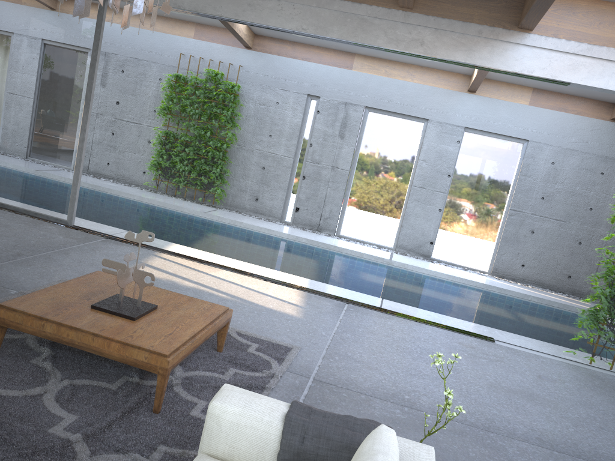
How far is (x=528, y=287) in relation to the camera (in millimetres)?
9276

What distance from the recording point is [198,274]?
5.75m

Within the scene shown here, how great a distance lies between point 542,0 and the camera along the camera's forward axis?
14.7ft

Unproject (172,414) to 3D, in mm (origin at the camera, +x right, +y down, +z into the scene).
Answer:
(-745, 1017, 2942)

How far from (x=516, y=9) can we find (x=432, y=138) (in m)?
4.46

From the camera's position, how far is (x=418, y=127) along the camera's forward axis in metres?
9.68

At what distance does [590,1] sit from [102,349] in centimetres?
518

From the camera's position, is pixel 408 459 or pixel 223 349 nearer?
pixel 408 459

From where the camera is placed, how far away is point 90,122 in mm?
10839

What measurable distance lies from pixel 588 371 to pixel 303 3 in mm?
4772

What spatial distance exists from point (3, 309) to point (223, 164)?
7.33 metres

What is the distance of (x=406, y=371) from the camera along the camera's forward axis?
432cm

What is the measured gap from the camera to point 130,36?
1046 cm

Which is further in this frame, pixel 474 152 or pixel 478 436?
pixel 474 152

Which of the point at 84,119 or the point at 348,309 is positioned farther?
the point at 84,119

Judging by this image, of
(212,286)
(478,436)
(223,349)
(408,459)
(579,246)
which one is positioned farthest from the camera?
(579,246)

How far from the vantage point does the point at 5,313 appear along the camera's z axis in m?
3.01

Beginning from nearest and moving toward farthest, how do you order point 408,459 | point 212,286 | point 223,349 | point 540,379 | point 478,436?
point 408,459
point 478,436
point 223,349
point 540,379
point 212,286

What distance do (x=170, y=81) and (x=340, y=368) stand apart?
7741 millimetres

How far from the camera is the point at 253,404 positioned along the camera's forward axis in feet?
7.29

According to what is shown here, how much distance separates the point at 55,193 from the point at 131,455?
488 centimetres

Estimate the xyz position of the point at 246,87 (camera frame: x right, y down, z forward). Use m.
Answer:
(-1.16, -2.72, 10.13)

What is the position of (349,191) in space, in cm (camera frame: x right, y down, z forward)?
(79, -73, 1002)
